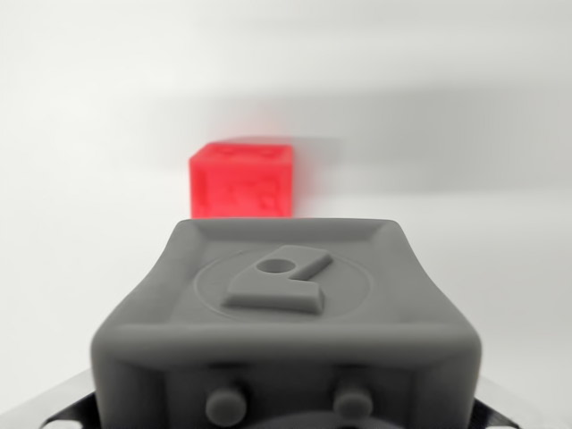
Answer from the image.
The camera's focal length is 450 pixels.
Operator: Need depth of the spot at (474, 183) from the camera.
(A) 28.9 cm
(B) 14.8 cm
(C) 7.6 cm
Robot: (A)
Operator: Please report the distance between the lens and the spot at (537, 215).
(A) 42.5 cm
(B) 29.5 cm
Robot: (B)
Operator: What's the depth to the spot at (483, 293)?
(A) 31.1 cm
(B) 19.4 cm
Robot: (A)
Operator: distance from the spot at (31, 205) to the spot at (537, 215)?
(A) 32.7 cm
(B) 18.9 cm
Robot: (A)
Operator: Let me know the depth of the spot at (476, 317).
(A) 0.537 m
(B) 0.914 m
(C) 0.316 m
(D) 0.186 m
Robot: (C)
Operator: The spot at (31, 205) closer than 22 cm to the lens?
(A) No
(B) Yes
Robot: (A)
